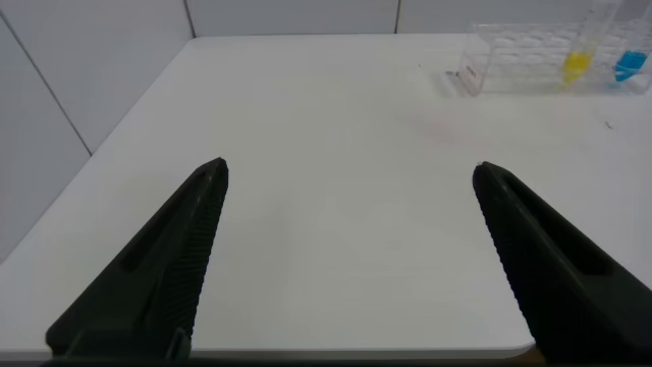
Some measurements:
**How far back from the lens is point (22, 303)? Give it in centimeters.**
24 centimeters.

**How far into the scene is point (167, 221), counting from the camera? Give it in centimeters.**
8 centimeters.

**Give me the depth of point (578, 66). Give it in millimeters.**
443 millimeters.

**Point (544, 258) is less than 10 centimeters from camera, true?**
Yes.

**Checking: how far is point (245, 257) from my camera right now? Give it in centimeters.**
27 centimeters.

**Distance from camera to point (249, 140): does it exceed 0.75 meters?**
No.

